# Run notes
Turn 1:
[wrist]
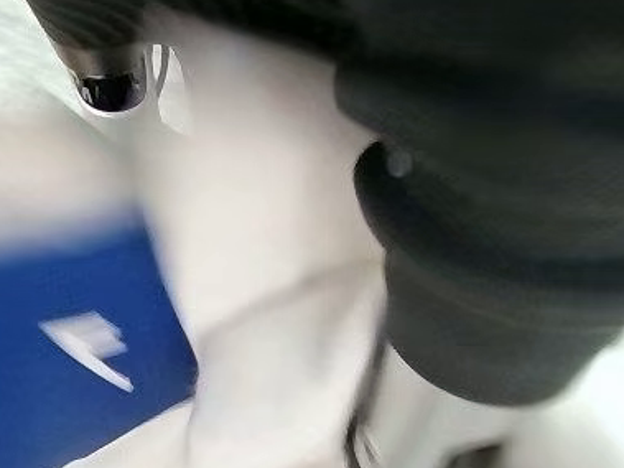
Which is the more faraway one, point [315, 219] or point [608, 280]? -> Point [315, 219].
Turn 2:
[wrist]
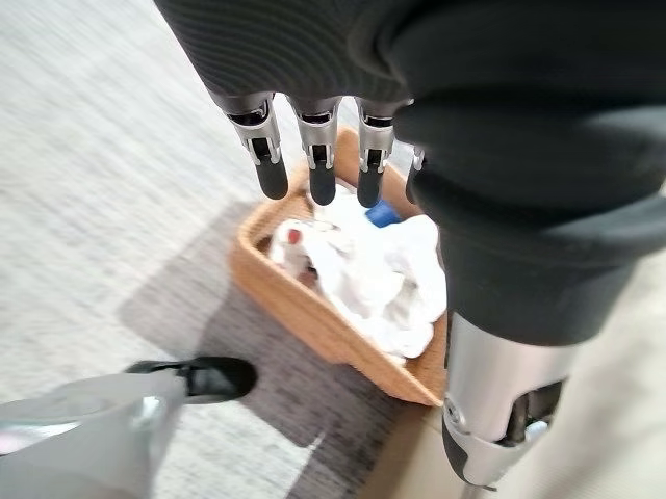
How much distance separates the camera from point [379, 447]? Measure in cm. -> Approximately 59.0 centimeters.
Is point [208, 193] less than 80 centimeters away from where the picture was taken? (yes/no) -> Yes.
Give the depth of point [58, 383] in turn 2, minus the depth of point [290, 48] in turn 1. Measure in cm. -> 37.0 centimeters.
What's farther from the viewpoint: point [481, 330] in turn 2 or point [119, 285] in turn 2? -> Point [119, 285] in turn 2.
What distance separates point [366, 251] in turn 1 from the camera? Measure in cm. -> Approximately 10.0 centimeters.
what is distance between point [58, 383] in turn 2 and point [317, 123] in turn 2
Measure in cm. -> Approximately 53.7 centimeters.
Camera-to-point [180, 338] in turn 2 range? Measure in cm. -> Approximately 52.4 centimeters.
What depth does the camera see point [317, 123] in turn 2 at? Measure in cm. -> Approximately 15.9 centimeters.
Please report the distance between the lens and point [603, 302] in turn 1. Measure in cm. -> Approximately 7.7 centimeters.
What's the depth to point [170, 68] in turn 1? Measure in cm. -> Approximately 9.1 centimeters.
